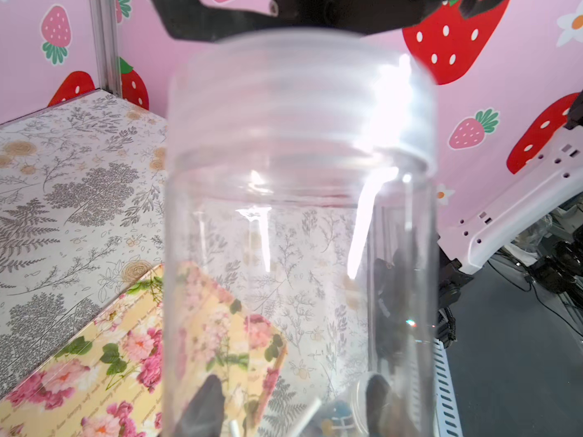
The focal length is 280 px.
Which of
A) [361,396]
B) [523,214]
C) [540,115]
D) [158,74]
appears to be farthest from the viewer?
[158,74]

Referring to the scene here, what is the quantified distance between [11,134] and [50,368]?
415 mm

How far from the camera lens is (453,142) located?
0.592 m

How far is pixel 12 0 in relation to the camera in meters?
0.471

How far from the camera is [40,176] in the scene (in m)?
0.445

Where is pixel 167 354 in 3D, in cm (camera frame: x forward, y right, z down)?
(30.8, -13.8, 14.2)

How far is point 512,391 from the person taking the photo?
0.446 metres

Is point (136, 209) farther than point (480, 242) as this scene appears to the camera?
Yes

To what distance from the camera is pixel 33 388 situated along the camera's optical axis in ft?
0.876

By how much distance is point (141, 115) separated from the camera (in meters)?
0.649

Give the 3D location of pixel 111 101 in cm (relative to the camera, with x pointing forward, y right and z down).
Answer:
(65.2, -41.2, -25.1)

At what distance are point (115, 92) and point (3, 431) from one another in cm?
68.0

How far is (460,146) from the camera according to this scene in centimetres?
59.3

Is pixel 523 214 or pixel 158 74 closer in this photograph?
pixel 523 214

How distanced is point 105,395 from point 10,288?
0.559 feet

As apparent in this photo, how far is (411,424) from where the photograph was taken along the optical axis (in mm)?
317

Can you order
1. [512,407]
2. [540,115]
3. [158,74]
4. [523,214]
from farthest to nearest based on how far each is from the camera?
[158,74], [540,115], [512,407], [523,214]

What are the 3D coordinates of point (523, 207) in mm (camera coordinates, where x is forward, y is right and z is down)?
(330, 283, -12)

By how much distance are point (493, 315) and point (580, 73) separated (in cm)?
44.7

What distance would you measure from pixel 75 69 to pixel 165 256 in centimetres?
50.7

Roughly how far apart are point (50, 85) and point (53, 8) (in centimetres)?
12.9

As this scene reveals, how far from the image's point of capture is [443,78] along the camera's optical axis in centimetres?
53.4

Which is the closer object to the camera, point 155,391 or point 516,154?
point 155,391
